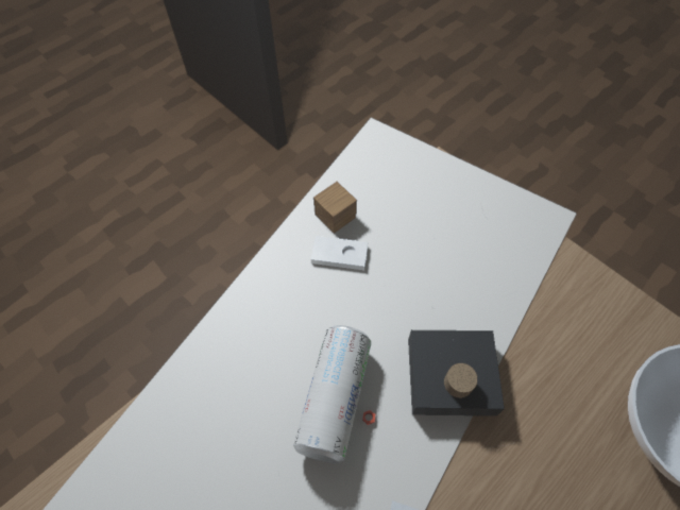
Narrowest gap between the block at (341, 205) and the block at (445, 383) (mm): 170 mm
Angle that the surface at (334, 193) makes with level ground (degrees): 0°
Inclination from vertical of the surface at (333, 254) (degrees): 90°
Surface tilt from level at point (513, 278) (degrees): 0°
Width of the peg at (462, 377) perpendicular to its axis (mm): 30 mm
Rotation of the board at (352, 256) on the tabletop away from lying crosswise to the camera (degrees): 9°
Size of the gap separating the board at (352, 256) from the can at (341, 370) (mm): 95 mm
